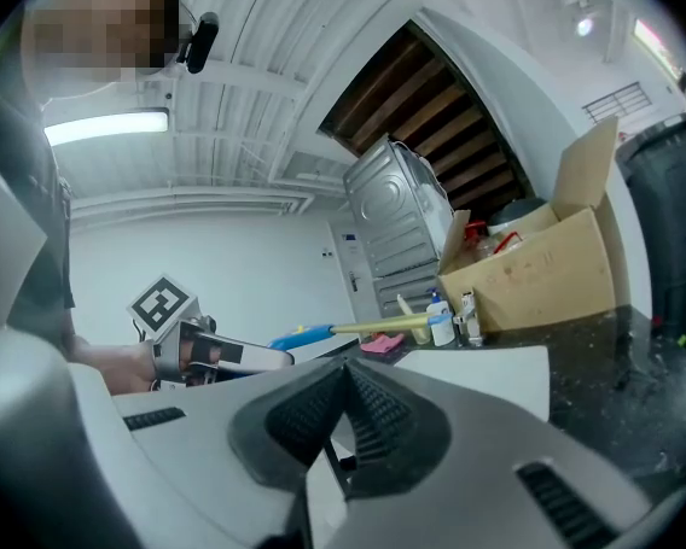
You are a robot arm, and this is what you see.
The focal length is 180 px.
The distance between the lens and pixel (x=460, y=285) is 0.558 m.
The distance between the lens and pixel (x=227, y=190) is 1.763 m.
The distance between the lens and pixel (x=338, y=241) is 3.031 m.
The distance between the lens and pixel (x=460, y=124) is 1.197 m.
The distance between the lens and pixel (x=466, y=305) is 0.505 m.
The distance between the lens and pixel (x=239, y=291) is 2.012 m.
